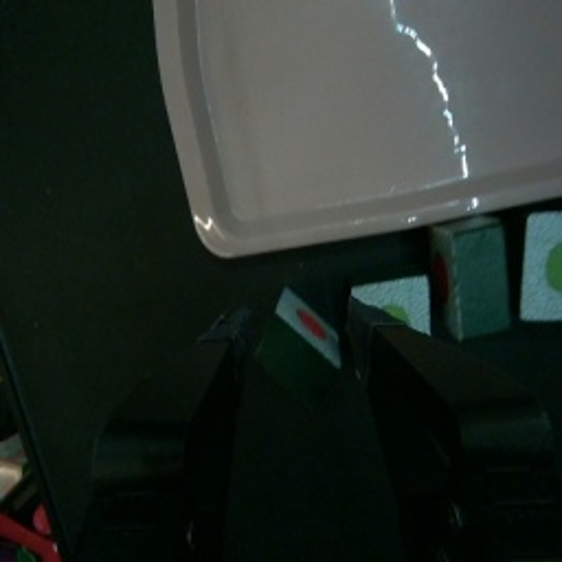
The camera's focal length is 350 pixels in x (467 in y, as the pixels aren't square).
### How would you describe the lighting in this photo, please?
Very dim and underexposed.

### Quick one: depth of the spot at pixel [308, 440] (cm)?
The range from the camera to the spot at pixel [308, 440] is 20.9 cm.

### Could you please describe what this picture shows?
A dark gripper is positioned around a small block with a red dot on a dark surface, with other dotted blocks and a pale tray nearby.

### camera to the black table located at [88, 264] distance pls
(in cm)
The distance between the lens and the black table located at [88, 264] is 21.1 cm.

### What distance separates the spot at pixel [473, 523] from the camera (cm)?
From the look of it, the spot at pixel [473, 523] is 6.7 cm from the camera.

### Which object has the greater depth, the pale pink rectangular plastic tray located at [330, 99] or the spot at pixel [189, 389]?
Of the pale pink rectangular plastic tray located at [330, 99] and the spot at pixel [189, 389], the more distant from the viewpoint is the pale pink rectangular plastic tray located at [330, 99].

